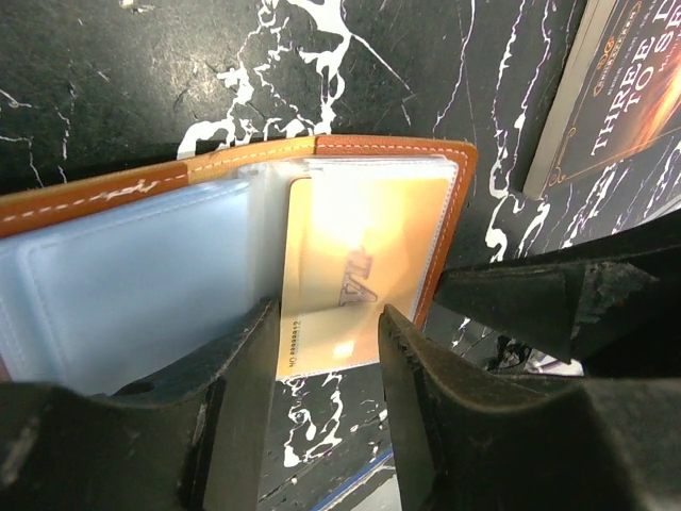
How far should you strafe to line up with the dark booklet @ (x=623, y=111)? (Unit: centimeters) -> Best guess: 16.1 centimeters to the right.
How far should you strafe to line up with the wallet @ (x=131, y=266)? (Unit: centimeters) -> Best guess: 4.7 centimeters to the left.
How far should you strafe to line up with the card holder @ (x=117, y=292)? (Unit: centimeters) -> Best guess: 5.1 centimeters to the left.
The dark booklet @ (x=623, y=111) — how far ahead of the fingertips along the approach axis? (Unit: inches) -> Roughly 5.0 inches.
